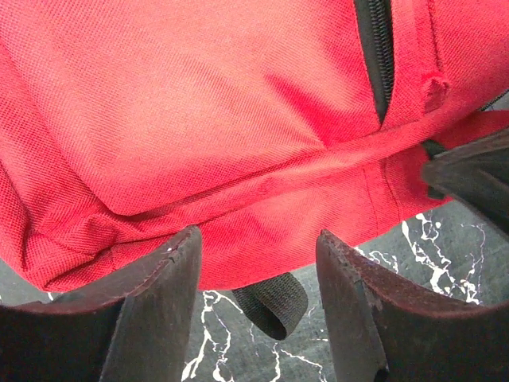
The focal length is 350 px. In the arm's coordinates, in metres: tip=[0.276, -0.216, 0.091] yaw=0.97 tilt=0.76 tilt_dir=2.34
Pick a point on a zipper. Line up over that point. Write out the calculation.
Zipper: pixel (371, 19)
Spot straight below the gripper: (244, 217)
Error right in the image ≈ 0.055 m
Error up in the image ≈ 0.096 m
Image right, in the arm's axes = (cos(yaw), sin(yaw)) = (cos(0.97), sin(0.97)) = (0.565, 0.825)
Image up, in the arm's axes = (-sin(yaw), cos(yaw)) = (-0.825, 0.565)
Move = error right × image right + error up × image up = 0.055 × (0.565, 0.825) + 0.096 × (-0.825, 0.565) = (-0.048, 0.100) m
Target = tip + move = (0.276, -0.216) + (-0.048, 0.100) = (0.228, -0.116) m
Length of the move = √((-0.048)² + 0.100²) = 0.111 m
Lined up to begin with (within 0.02 m)? 0.111 ≥ 0.02, so no
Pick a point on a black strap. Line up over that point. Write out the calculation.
Black strap: pixel (272, 300)
Spot straight below the gripper: (244, 217)
Error right in the image ≈ 0.020 m
Error up in the image ≈ -0.055 m
Image right, in the arm's axes = (cos(yaw), sin(yaw)) = (cos(0.97), sin(0.97)) = (0.565, 0.825)
Image up, in the arm's axes = (-sin(yaw), cos(yaw)) = (-0.825, 0.565)
Move = error right × image right + error up × image up = 0.020 × (0.565, 0.825) + (-0.055) × (-0.825, 0.565) = (0.057, -0.015) m
Target = tip + move = (0.276, -0.216) + (0.057, -0.015) = (0.333, -0.231) m
Length of the move = √(0.057² + (-0.015)²) = 0.059 m
Lined up to begin with (within 0.02 m)? 0.059 ≥ 0.02, so no
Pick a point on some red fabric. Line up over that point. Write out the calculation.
Red fabric: pixel (141, 118)
Spot straight below the gripper: (244, 217)
Error right in the image ≈ -0.049 m
Error up in the image ≈ 0.050 m
Image right, in the arm's axes = (cos(yaw), sin(yaw)) = (cos(0.97), sin(0.97)) = (0.565, 0.825)
Image up, in the arm's axes = (-sin(yaw), cos(yaw)) = (-0.825, 0.565)
Move = error right × image right + error up × image up = -0.049 × (0.565, 0.825) + 0.050 × (-0.825, 0.565) = (-0.069, -0.012) m
Target = tip + move = (0.276, -0.216) + (-0.069, -0.012) = (0.207, -0.228) m
Length of the move = √((-0.069)² + (-0.012)²) = 0.070 m
Lined up to begin with (within 0.02 m)? 0.070 ≥ 0.02, so no
